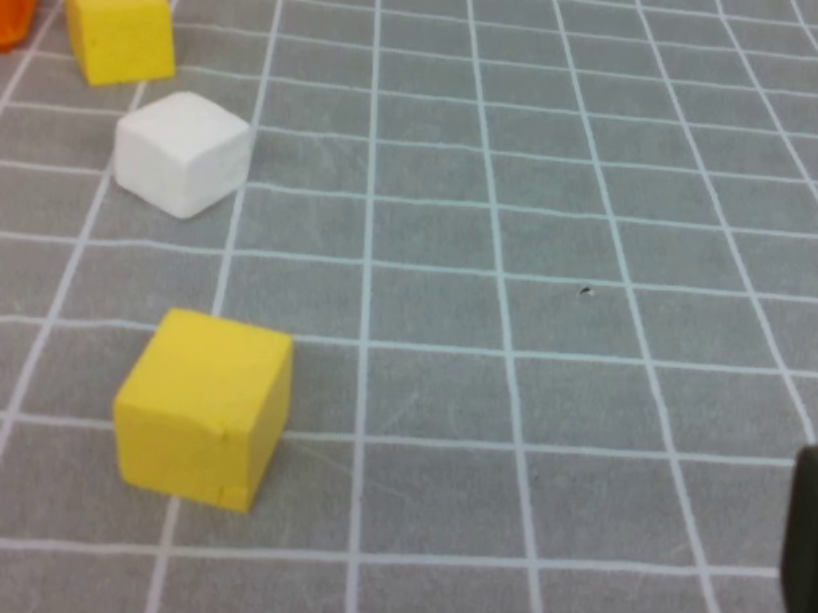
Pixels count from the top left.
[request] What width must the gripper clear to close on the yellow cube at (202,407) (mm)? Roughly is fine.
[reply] Approximately 43 mm
